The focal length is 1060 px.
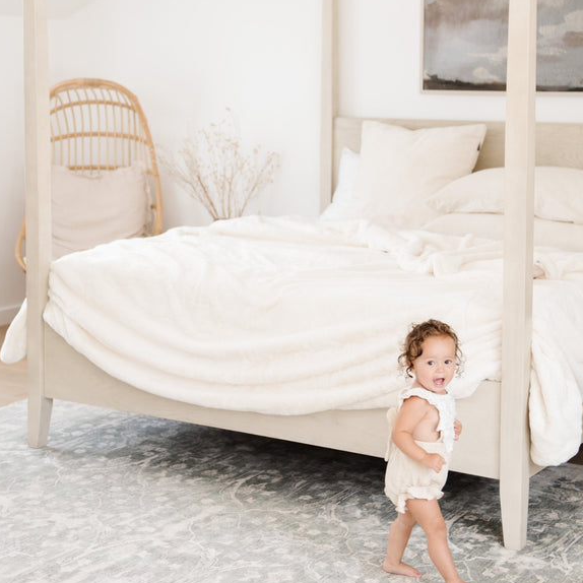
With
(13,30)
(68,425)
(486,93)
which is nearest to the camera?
(68,425)

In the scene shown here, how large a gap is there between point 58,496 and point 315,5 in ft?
8.66

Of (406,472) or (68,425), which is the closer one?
(406,472)

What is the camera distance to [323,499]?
283 cm

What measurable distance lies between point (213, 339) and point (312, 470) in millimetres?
507

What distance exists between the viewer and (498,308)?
251cm

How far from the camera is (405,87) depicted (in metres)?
4.46

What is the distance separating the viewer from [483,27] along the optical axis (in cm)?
421

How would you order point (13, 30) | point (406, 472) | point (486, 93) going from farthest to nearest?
point (13, 30) → point (486, 93) → point (406, 472)

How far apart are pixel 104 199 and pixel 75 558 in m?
2.66

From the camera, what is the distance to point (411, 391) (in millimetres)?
2230

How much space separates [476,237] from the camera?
3.62 meters

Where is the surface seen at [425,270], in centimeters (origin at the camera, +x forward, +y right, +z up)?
(294, 37, 6)

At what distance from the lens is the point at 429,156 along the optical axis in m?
4.06

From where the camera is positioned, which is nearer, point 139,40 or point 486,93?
point 486,93

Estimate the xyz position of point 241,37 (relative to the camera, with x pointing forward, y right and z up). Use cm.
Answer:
(485, -23, 117)

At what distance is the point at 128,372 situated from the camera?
3038 mm

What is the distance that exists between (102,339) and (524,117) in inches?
54.8

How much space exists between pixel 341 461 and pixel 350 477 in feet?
0.51

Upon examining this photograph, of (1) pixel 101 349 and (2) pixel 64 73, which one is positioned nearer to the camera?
(1) pixel 101 349

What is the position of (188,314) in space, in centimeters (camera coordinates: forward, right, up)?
(294, -29, -6)

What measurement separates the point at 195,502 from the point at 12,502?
487mm

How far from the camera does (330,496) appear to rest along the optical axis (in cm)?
285
